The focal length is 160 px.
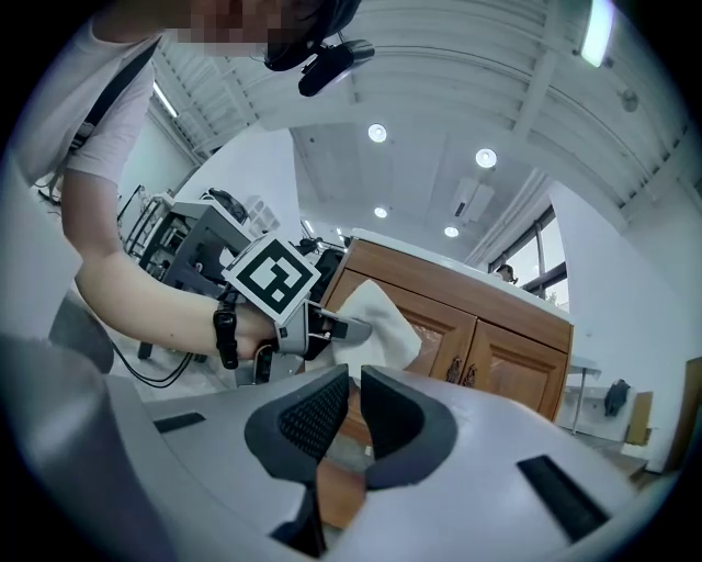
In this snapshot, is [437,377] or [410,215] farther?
[410,215]

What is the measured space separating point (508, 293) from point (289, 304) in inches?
15.80

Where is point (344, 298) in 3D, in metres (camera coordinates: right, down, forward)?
(-0.018, 0.032, 0.315)

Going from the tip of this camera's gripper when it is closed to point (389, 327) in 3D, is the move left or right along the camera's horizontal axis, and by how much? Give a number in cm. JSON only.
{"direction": "right", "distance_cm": 6.1}

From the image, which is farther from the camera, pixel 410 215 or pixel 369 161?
pixel 410 215

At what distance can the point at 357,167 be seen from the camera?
5.842 meters

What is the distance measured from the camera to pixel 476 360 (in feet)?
0.783

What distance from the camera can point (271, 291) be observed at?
13.9 cm

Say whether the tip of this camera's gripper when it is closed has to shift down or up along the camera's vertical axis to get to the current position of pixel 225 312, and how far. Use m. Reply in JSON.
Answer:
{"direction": "up", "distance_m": 0.024}

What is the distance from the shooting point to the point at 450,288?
294mm

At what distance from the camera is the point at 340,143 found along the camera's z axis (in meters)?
5.031

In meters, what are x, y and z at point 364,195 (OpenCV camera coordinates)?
(0.472, -3.900, 7.034)

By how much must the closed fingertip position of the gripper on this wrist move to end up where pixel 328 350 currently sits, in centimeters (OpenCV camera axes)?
(-3.3, 5.4, 13.4)

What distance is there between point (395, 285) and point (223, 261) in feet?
9.158

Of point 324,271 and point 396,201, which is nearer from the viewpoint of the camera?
point 324,271

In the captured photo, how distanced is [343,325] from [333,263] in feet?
5.476

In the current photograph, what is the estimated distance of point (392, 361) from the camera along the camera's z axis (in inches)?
9.51

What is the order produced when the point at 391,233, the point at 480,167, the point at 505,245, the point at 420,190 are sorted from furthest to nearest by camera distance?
the point at 391,233 → the point at 420,190 → the point at 505,245 → the point at 480,167

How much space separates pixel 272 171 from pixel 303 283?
481.4 centimetres

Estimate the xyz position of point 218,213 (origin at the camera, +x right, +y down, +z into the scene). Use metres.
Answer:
(-0.635, -0.317, 0.612)

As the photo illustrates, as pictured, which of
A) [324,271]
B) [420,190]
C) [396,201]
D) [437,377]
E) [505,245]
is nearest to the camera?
[437,377]

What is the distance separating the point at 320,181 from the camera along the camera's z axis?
7.183m

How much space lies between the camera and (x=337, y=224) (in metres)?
9.233

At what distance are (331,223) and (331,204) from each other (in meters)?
1.240

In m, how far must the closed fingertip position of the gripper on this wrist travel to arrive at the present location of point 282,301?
0.078

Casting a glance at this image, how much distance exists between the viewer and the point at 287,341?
5.85 inches

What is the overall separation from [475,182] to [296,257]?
6335mm
